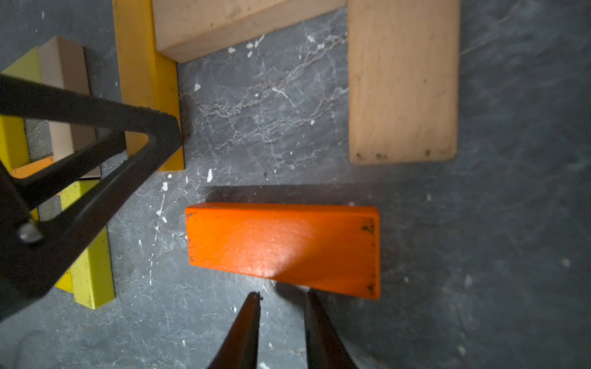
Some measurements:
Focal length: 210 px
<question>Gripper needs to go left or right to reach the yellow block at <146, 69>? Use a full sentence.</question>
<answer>With respect to the fingers, the yellow block at <146, 69> is located on the left.</answer>
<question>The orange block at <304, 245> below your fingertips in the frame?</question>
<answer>Nope.</answer>
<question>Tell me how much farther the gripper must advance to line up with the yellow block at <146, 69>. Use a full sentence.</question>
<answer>In the pointing direction, the distance still to close between the jaws and the yellow block at <146, 69> is 54mm.</answer>
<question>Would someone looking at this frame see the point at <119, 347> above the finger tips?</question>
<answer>Nope.</answer>
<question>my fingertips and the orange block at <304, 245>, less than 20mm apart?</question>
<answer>Nope</answer>
